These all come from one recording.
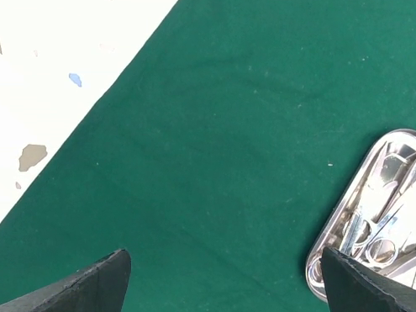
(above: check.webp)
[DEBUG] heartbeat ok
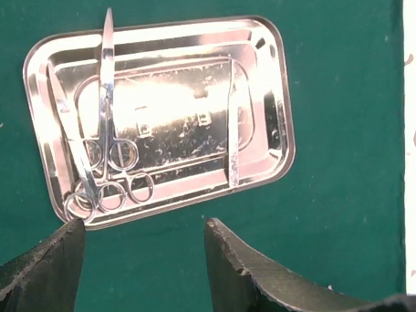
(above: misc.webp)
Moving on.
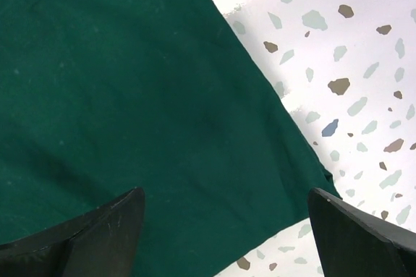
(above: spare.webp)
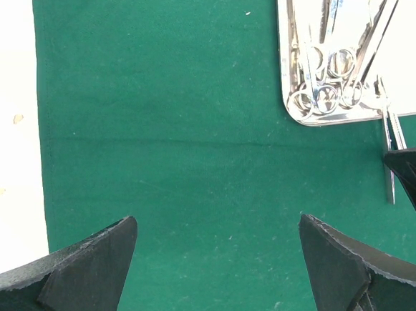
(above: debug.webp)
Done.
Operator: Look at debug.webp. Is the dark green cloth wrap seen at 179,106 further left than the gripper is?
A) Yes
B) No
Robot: A
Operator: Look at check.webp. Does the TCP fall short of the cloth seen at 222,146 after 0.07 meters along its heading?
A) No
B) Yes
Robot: B
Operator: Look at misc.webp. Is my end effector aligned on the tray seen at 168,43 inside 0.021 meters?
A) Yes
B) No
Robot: B
